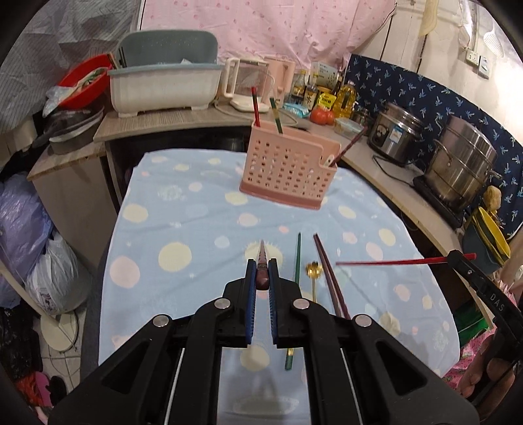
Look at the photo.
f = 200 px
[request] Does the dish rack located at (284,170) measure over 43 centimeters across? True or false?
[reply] False
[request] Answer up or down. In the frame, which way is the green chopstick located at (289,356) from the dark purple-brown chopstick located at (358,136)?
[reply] Down
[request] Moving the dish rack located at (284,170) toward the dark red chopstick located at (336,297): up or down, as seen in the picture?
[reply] Down
